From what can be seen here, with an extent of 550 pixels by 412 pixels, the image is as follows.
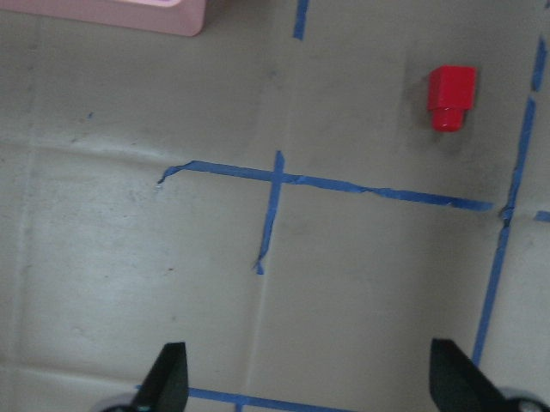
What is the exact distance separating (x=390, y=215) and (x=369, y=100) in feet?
0.382

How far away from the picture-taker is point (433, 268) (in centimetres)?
41.4

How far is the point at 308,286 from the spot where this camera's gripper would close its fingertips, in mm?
259

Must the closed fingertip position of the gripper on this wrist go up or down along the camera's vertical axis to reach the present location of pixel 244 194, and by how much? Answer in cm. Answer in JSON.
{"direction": "up", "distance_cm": 7.0}

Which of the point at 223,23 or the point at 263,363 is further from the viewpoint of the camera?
the point at 263,363

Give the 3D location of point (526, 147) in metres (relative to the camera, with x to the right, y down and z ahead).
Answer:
(0.250, -0.059, 0.399)

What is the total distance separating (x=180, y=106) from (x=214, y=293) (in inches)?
7.64

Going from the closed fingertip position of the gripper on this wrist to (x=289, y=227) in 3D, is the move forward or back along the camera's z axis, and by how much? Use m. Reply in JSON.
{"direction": "forward", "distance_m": 0.250}

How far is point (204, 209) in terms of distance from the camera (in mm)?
408

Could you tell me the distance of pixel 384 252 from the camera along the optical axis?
0.412 meters

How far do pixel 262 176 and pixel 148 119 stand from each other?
0.416ft

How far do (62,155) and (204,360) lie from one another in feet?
0.845

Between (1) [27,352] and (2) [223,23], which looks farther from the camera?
(1) [27,352]

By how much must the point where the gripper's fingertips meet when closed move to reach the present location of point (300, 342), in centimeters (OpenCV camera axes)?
(1.3, 8.7, 26.4)

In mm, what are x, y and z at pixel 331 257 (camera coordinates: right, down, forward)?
(56, 53, 413)

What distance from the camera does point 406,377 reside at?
42.8 cm

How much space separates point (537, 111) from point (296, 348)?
0.344 meters

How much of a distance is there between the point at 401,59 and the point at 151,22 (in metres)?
0.237

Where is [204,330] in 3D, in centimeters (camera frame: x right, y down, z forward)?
(-7.7, 13.1, 42.3)

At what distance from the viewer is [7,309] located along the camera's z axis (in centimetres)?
42.1

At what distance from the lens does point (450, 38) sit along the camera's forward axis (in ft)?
1.271

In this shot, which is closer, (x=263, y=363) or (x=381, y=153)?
(x=381, y=153)

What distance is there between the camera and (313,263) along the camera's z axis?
41.4cm

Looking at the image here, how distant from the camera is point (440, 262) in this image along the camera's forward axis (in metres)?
0.413

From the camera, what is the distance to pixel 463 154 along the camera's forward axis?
40.0 centimetres
